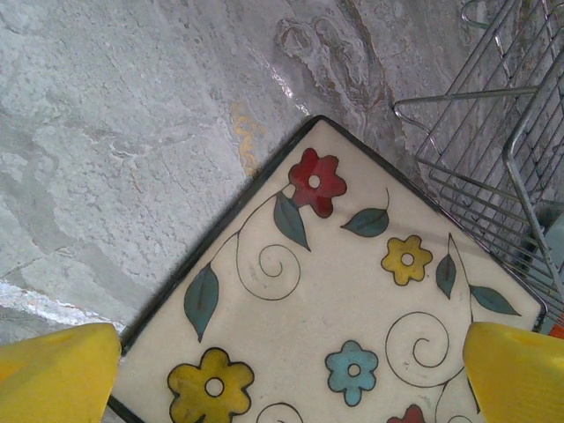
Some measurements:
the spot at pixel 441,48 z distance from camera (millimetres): 290
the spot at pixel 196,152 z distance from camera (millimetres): 193
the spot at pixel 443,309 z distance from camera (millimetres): 233
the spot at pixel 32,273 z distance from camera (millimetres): 161
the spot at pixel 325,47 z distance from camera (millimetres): 225
